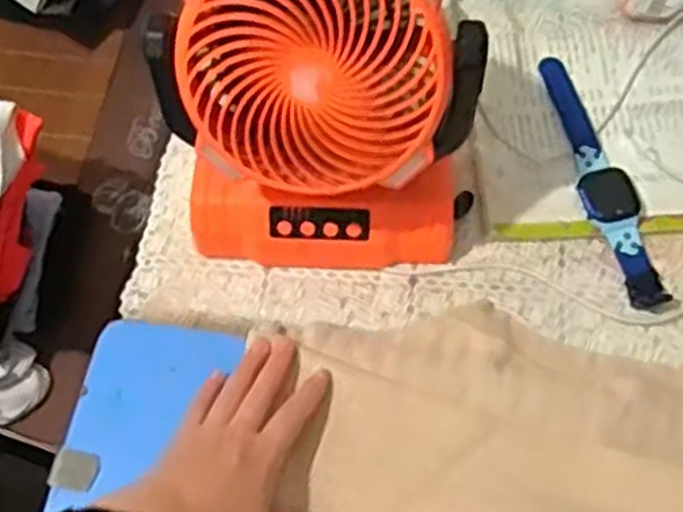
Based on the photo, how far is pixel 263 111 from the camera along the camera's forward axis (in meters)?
0.519

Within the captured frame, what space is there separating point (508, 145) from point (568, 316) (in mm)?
140

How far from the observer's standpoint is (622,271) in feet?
2.078

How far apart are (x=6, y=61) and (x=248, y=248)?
760 mm

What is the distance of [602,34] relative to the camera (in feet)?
2.371

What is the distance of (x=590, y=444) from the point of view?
54.3 cm

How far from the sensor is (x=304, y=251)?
624 mm

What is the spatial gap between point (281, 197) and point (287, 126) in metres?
0.090

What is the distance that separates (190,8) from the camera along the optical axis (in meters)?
0.487

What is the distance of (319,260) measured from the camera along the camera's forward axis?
2.065ft

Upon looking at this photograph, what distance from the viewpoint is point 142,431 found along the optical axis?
570mm

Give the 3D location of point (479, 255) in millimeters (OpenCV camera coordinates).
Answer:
(102, 0, 645)

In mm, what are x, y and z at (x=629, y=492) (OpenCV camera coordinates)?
(174, 143, 522)

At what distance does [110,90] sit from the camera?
1149 mm

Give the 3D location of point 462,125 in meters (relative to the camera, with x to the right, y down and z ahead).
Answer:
(0.076, -0.081, 0.548)
